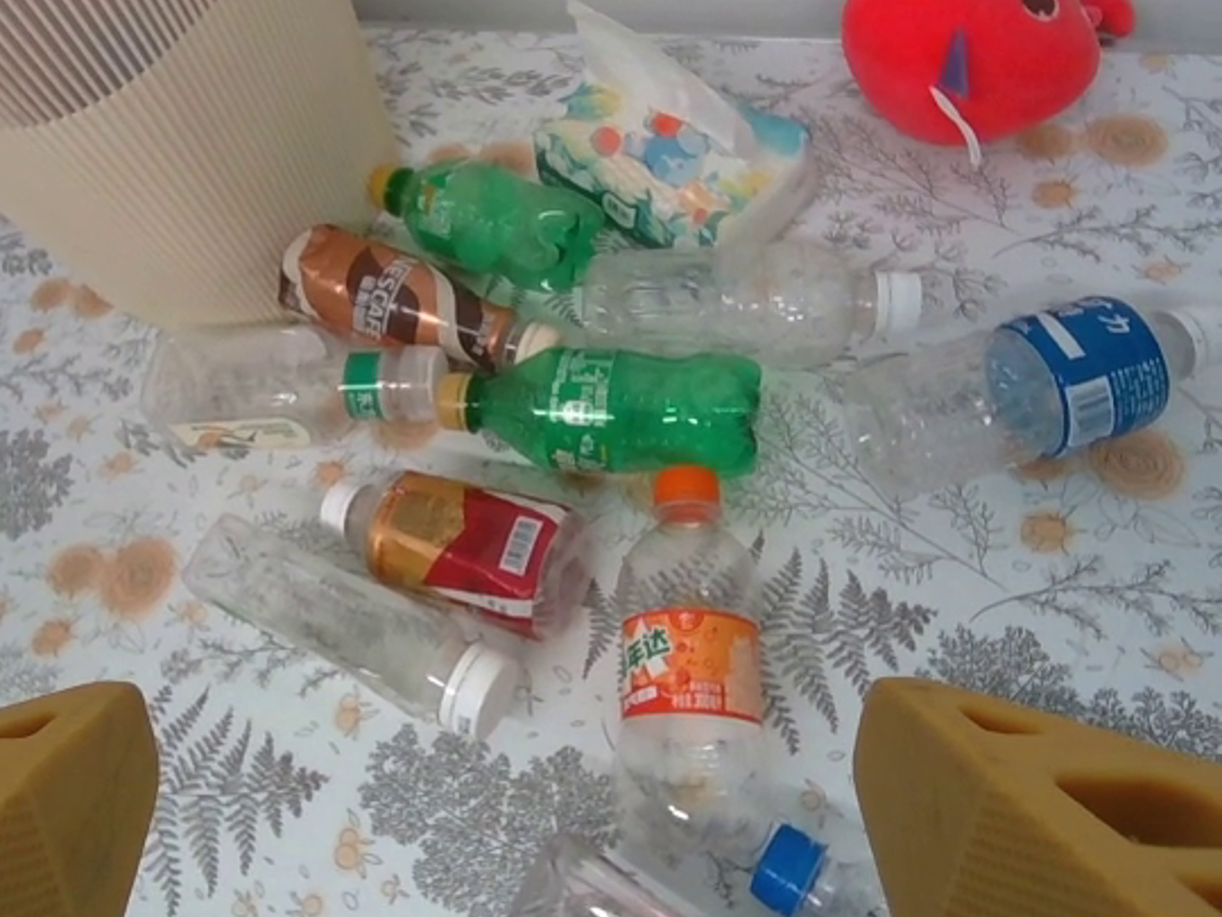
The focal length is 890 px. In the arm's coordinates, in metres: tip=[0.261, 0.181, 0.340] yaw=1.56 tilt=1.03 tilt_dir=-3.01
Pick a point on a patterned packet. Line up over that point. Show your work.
Patterned packet: pixel (668, 155)
Going straight down, the gripper lands at: (686, 890)
Offset right in the picture ≈ 0.033 m, ignoring height (the point only appears left of the landing spot because of the viewpoint)
Offset up in the picture ≈ 0.348 m
Picture right, in the arm's axes = (cos(yaw), sin(yaw)) = (cos(1.56), sin(1.56)) = (0.011, 1.000)
Picture up, in the arm's axes = (-sin(yaw), cos(yaw)) = (-1.000, 0.011)
Move = offset right × picture right + offset up × picture up = 0.033 × (0.011, 1.000) + 0.348 × (-1.000, 0.011) = (-0.348, 0.037) m
New position = tip + move = (0.261, 0.181) + (-0.348, 0.037) = (-0.087, 0.218) m
Length of the move = √((-0.348)² + 0.037²) = 0.350 m
Lined up before the move (within 0.02 m)? 0.350 ≥ 0.02, so no
